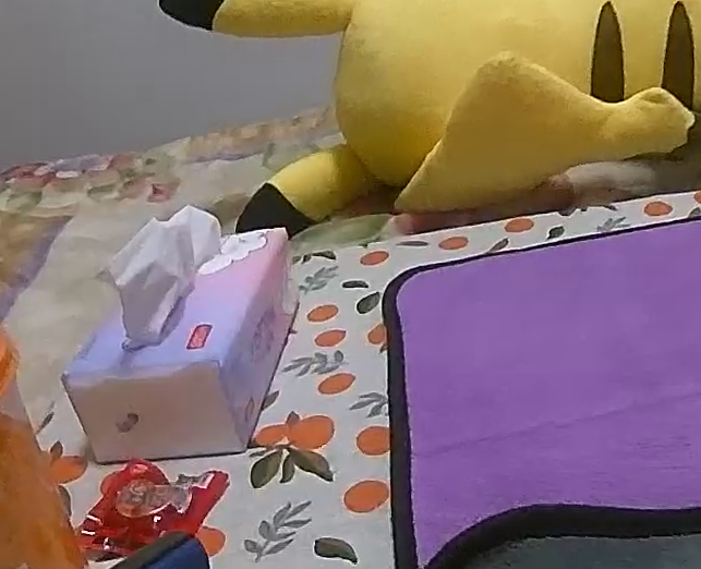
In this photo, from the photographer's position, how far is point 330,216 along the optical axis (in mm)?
726

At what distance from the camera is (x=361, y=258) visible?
58.9cm

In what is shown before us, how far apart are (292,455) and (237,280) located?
0.111m

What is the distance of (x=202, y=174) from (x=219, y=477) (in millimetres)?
585

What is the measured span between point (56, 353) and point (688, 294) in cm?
44.6

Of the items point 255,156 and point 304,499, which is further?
point 255,156

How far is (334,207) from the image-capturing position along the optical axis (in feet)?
2.385

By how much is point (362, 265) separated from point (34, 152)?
59.50 inches

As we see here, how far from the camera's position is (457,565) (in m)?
0.233

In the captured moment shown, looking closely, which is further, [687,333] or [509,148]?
[509,148]

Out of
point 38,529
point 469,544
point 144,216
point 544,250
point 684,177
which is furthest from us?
point 144,216

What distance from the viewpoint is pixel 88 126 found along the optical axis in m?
1.808

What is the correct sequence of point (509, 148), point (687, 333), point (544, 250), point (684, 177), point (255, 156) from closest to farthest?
1. point (687, 333)
2. point (544, 250)
3. point (509, 148)
4. point (684, 177)
5. point (255, 156)

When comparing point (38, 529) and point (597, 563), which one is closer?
point (597, 563)

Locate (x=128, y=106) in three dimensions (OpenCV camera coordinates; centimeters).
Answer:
(-51.4, -40.8, 178.3)

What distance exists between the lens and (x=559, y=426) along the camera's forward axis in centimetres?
36.1

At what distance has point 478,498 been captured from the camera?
0.330m

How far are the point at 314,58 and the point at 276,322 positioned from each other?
4.405 ft

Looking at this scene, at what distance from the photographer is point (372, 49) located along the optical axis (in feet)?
2.099

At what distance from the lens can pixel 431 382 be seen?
1.368 feet

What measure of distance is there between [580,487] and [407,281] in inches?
9.05

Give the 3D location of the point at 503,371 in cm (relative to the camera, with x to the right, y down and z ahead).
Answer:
(7.8, 4.4, 41.1)

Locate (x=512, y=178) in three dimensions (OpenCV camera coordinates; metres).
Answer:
(0.123, -0.082, 0.611)
